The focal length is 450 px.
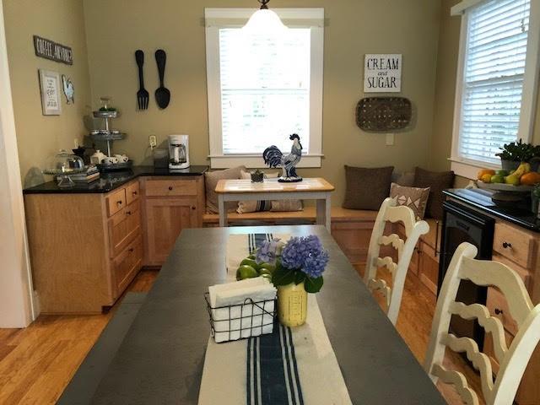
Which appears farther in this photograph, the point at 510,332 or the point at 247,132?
the point at 247,132

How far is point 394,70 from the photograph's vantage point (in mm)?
4281

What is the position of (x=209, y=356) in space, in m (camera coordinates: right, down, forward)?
(-0.15, 0.38, 1.11)

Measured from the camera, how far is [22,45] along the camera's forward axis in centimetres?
299

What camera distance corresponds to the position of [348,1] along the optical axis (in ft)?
13.6

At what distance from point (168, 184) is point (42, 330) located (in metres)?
1.51

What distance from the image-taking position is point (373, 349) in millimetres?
1140

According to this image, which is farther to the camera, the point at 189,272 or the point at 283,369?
the point at 189,272

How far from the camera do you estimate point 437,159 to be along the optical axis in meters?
4.27

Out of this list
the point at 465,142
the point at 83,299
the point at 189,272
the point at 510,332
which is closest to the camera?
the point at 189,272

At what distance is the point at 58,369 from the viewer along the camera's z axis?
2504 millimetres

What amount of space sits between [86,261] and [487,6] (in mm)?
3458

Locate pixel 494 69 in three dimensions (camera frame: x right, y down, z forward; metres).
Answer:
(1.65, -0.98, 3.29)

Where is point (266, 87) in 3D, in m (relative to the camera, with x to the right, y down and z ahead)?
(-0.04, -1.10, 4.29)

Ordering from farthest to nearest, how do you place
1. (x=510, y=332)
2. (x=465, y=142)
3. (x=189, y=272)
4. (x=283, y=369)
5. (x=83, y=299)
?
(x=465, y=142)
(x=83, y=299)
(x=510, y=332)
(x=189, y=272)
(x=283, y=369)

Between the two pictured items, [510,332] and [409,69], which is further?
[409,69]

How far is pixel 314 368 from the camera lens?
1053mm

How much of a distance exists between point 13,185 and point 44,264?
60 centimetres

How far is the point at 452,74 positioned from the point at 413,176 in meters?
0.98

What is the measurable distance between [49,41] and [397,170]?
3.27m

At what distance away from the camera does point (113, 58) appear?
13.7ft

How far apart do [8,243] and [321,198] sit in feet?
7.16

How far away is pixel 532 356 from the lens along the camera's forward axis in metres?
1.98
